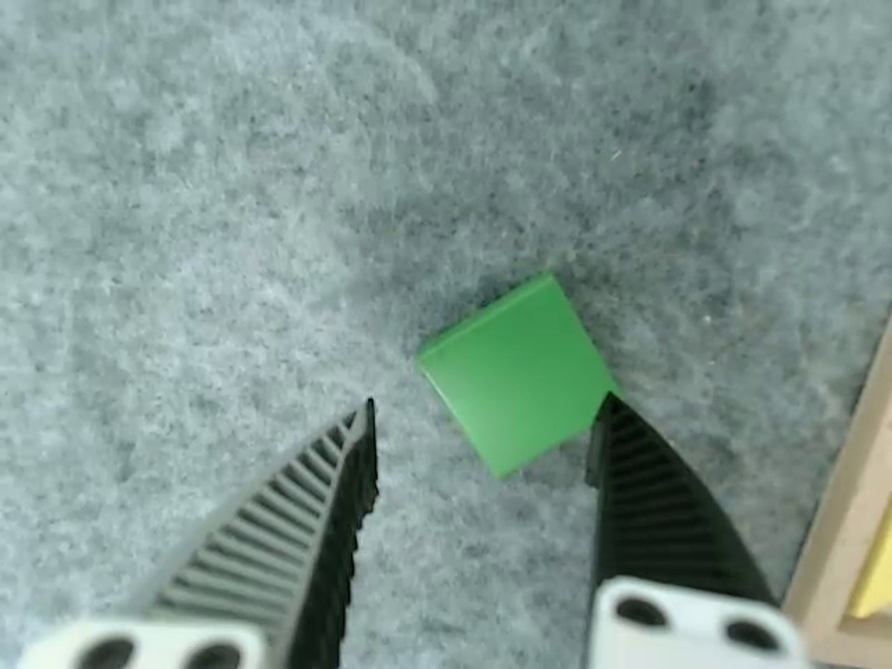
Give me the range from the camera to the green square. About 141 millimetres from the camera.
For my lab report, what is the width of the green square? Close to 34 millimetres.
